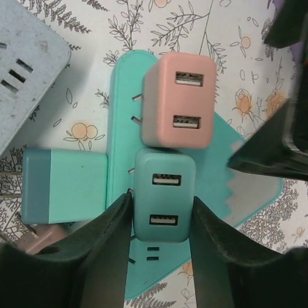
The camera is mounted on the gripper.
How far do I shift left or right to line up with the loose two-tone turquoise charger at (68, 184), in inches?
Left: 2.0in

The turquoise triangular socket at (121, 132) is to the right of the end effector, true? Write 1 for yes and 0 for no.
0

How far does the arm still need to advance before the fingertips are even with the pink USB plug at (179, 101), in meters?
0.015m

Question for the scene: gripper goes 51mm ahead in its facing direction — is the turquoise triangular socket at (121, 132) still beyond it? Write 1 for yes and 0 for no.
0

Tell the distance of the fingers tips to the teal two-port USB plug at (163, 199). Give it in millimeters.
26mm

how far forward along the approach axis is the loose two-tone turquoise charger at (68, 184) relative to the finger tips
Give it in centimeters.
0.7cm

